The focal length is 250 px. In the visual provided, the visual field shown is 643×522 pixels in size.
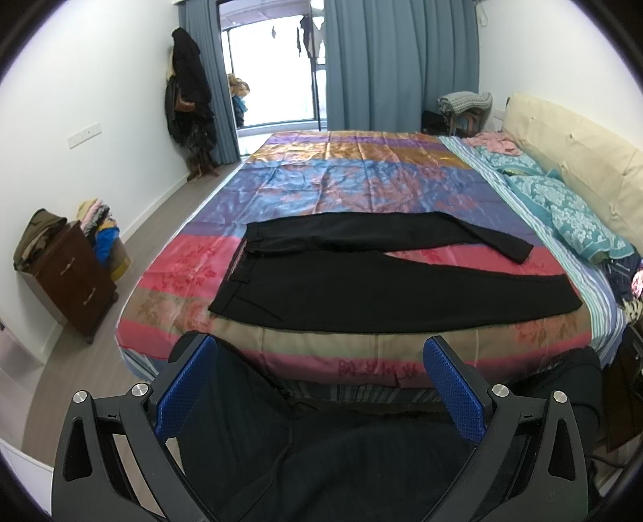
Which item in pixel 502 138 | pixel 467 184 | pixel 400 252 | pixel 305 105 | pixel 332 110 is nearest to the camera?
pixel 400 252

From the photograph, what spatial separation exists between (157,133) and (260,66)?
1.988 m

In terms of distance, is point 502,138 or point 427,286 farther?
point 502,138

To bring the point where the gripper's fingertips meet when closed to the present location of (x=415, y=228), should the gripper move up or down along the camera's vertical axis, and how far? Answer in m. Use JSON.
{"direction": "up", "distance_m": 0.142}

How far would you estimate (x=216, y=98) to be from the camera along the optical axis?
211.3 cm

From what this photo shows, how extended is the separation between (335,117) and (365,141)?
1.141 metres

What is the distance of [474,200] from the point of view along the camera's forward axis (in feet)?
2.709

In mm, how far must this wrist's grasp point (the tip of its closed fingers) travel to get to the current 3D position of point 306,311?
325

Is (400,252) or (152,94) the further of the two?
(152,94)

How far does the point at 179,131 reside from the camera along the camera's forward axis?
6.430 ft

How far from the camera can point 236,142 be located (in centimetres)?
262.4

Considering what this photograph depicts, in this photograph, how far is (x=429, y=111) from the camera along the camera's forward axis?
204.5 centimetres

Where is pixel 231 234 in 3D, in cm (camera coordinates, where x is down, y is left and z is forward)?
(-9.3, 25.8, 69.9)

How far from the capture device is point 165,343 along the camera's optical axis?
433mm

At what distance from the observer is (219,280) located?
54.5cm

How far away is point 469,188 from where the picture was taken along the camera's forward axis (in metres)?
0.914

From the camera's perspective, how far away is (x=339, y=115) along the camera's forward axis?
88.33 inches

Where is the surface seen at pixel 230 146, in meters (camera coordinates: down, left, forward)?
(-1.428, 1.042, 2.576)

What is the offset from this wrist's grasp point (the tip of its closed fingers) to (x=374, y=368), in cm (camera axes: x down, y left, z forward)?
(14.1, -9.7, 26.2)

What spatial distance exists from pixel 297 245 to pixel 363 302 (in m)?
0.217

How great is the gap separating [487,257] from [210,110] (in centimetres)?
265.5

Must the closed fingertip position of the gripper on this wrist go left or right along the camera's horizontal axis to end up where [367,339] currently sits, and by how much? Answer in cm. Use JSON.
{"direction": "right", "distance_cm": 8.5}

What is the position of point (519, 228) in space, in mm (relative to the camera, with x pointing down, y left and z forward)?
(-136, -727, 670)

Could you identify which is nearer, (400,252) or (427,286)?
(427,286)

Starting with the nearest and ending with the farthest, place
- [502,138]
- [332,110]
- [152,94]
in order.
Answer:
[502,138] → [152,94] → [332,110]

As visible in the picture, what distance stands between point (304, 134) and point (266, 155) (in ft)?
1.701

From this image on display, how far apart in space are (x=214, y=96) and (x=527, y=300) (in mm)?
3022
